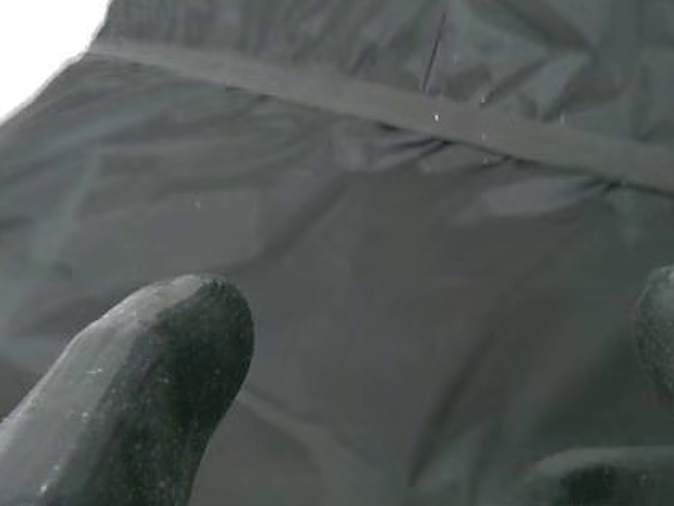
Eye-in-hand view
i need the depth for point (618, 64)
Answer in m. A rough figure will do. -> 0.24 m
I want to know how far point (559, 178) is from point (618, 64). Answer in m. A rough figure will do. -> 0.05 m
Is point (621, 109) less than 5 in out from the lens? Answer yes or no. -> no
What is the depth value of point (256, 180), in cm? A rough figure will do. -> 27 cm
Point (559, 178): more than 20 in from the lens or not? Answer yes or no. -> no
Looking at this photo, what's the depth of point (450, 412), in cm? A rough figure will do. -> 20 cm
